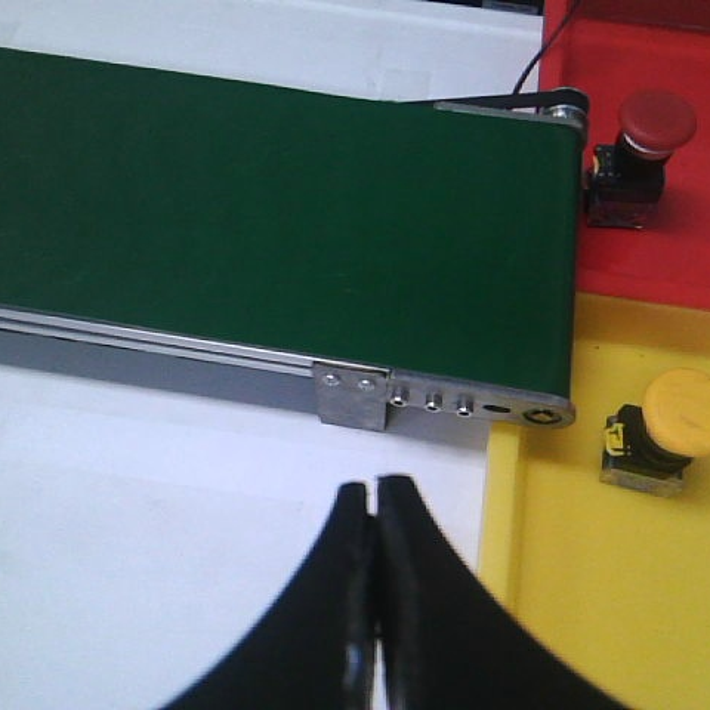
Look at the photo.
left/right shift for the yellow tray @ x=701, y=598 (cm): right by 15
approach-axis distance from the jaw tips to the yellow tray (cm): 17
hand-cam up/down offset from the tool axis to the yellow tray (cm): down by 16
